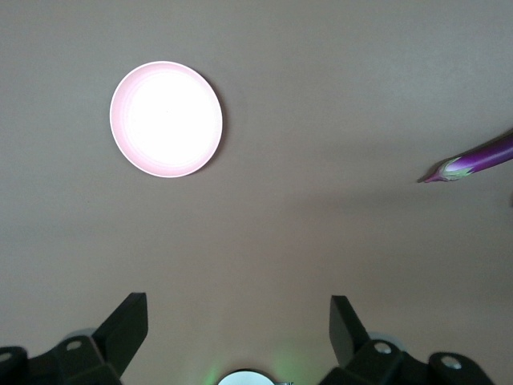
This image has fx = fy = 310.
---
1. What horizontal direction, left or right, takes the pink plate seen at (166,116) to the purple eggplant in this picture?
Right.
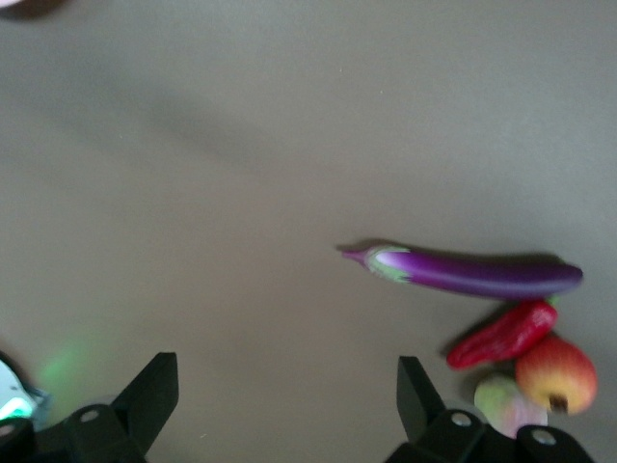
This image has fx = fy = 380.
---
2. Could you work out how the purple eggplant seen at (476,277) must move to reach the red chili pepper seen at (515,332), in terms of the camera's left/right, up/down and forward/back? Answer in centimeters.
5.4 centimeters right; 6.4 centimeters down; 2.4 centimeters forward.
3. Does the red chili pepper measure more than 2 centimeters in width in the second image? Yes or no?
Yes.
